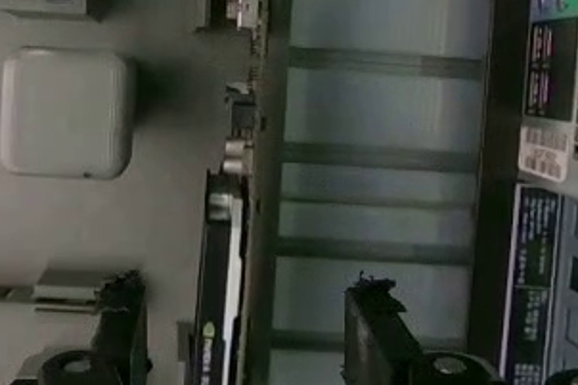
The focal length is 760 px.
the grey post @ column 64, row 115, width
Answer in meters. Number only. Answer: 0.029
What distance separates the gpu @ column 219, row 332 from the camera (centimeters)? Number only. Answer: 23.6
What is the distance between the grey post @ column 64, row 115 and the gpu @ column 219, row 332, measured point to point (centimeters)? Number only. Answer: 10.5
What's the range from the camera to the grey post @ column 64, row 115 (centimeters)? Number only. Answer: 16.7
